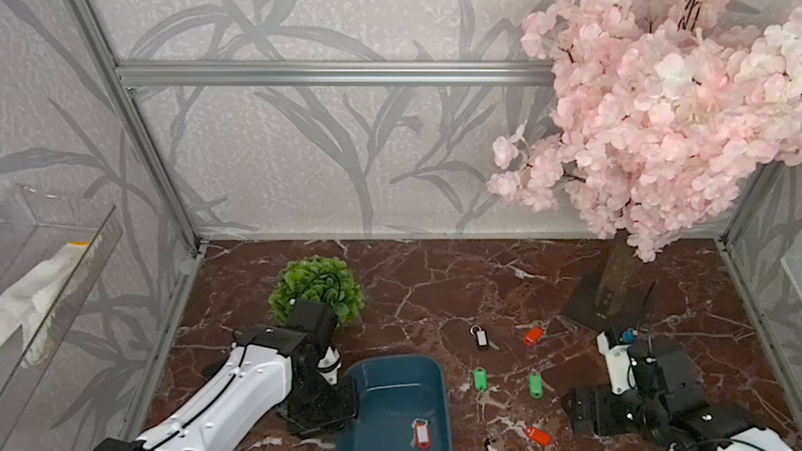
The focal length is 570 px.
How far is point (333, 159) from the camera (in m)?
1.12
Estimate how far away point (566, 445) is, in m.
0.93
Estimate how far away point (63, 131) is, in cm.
86.9
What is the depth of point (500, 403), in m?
0.98
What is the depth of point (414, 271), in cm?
117.9
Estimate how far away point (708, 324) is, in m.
1.10
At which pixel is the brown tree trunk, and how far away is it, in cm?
(609, 298), 105.4 cm
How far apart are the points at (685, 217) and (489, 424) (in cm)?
45.2
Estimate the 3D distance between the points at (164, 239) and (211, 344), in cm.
28.1
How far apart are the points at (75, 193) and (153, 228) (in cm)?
24.1
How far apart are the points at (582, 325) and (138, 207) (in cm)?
87.5
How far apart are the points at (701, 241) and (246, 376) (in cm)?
105.8
